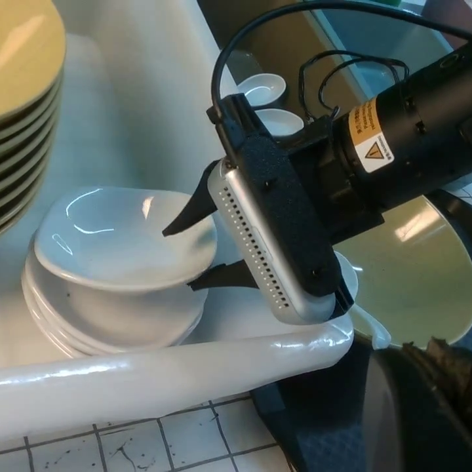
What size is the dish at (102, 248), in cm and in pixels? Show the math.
True size: about 12.9 cm
Opposite edges: (35, 234), (216, 246)
Apparent size = sqrt((216 - 35)^2 + (246 - 234)^2) = 181 px
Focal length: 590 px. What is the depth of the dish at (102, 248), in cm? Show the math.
Depth = focal length * true size / apparent size = 590 * 12.9 / 181 = 42.0 cm
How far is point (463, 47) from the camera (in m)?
0.290
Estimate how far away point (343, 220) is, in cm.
31.9
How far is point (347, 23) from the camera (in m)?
0.838
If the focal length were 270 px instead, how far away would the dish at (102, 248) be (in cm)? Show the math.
Depth = focal length * true size / apparent size = 270 * 12.9 / 181 = 19.2 cm
